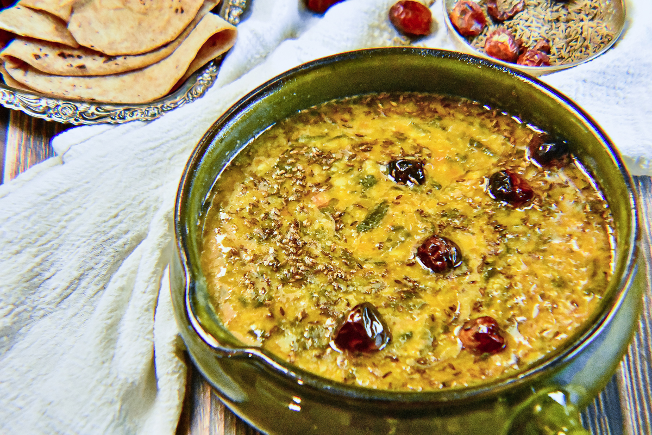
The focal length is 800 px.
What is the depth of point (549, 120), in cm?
42.2
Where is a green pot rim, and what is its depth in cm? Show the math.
Position in the image: (407, 396)
Opposite edges: (176, 220), (629, 285)
Size in pixels = √((629 - 176)² + (285 - 220)²) = 458 px
True size ≈ 19.0 cm
Distance = focal length × true size / size in pixels = 800 × 19.0 / 458 = 33.2 cm
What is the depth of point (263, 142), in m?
0.45
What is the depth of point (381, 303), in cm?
37.8
